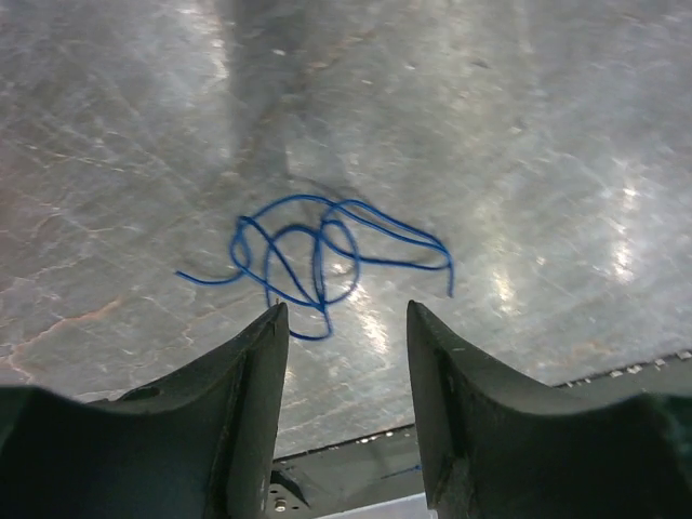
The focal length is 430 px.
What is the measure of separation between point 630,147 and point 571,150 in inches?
0.97

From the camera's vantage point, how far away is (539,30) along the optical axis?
0.134 m

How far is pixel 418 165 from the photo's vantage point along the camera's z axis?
0.531 ft

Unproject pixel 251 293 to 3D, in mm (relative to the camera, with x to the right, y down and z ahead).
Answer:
(-47, 15, 197)

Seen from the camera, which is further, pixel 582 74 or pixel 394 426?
pixel 394 426

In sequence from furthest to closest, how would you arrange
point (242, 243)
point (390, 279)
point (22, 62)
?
point (390, 279) → point (242, 243) → point (22, 62)

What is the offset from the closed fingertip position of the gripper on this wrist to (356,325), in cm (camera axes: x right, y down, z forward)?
(0.4, 1.4, 7.1)

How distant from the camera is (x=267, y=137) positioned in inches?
5.85

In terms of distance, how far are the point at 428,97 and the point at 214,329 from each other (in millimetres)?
147

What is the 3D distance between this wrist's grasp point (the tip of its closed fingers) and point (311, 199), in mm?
49

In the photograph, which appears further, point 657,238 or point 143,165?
point 657,238

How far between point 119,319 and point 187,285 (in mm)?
41

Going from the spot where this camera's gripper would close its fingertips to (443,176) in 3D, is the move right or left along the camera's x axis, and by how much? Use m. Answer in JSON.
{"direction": "right", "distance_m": 0.038}

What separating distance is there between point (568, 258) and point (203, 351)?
0.189 m

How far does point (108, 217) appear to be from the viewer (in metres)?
0.163

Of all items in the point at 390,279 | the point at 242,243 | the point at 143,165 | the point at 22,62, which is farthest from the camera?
the point at 390,279

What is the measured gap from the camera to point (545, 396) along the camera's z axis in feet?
0.235

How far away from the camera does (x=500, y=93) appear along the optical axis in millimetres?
146

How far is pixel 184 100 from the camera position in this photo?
0.137m

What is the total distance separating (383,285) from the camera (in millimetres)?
202

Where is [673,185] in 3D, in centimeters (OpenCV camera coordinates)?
(13.8, -3.2, 18.0)

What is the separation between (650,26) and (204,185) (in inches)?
6.33

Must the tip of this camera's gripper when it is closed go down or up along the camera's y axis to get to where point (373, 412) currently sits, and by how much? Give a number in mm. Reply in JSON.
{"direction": "down", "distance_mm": 81}

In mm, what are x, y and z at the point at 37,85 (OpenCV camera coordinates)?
(-98, -54, 130)

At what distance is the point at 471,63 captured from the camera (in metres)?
0.139

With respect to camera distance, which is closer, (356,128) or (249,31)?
(249,31)

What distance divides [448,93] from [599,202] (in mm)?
90
